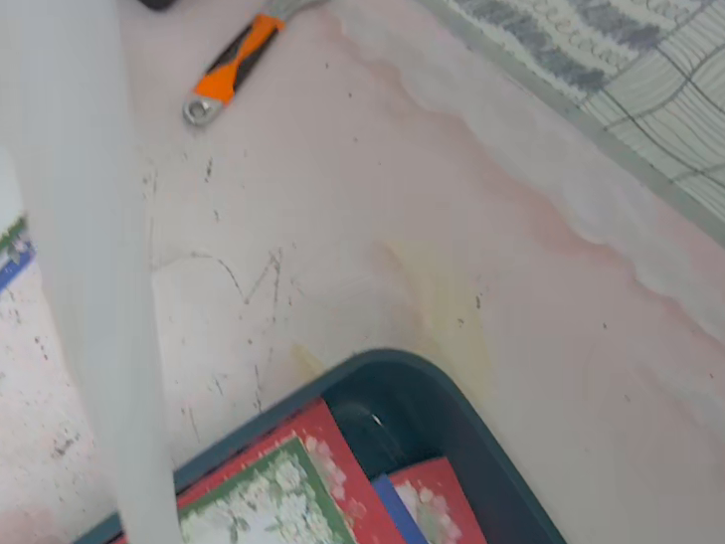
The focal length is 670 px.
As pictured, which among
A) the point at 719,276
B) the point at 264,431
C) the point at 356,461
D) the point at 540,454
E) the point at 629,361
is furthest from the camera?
the point at 719,276

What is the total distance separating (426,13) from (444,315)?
25.9 centimetres

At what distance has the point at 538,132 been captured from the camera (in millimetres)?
637

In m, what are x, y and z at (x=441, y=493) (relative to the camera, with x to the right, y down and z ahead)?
(0.043, 0.132, 0.473)

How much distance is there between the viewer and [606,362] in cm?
58.7

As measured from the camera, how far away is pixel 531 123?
0.638 metres

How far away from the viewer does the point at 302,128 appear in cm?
54.3

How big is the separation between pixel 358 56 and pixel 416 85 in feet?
0.174

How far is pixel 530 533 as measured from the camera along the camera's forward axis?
0.445m

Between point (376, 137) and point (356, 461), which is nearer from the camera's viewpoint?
point (356, 461)

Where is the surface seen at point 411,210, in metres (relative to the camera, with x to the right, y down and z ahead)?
(0.030, -0.045, 0.560)

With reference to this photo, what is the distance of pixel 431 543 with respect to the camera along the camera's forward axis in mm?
469

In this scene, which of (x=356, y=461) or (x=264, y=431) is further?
(x=356, y=461)

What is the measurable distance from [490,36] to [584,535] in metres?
0.388

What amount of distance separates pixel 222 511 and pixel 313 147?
267 millimetres

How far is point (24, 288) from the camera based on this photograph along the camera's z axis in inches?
16.10

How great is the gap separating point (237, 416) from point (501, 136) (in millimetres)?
322

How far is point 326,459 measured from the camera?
45.2 centimetres

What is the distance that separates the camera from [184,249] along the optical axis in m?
0.468

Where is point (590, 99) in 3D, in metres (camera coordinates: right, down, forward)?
(0.182, -0.141, 0.674)

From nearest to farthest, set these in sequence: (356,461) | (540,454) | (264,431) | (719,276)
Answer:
(264,431) → (356,461) → (540,454) → (719,276)

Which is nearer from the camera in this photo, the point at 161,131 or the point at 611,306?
the point at 161,131

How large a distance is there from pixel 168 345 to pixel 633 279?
1.236 ft
